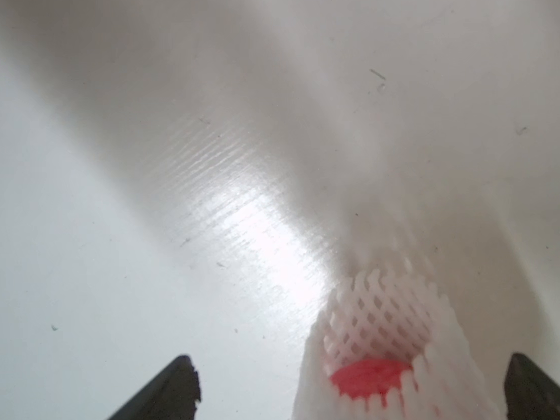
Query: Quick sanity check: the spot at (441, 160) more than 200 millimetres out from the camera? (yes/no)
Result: no
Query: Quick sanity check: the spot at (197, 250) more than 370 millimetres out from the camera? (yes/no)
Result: no
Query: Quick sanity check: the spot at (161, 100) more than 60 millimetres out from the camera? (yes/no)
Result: yes
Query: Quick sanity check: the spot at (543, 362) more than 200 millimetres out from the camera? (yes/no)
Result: no
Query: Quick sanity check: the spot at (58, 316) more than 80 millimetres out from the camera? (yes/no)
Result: yes
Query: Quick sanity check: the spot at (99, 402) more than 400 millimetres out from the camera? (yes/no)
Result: no
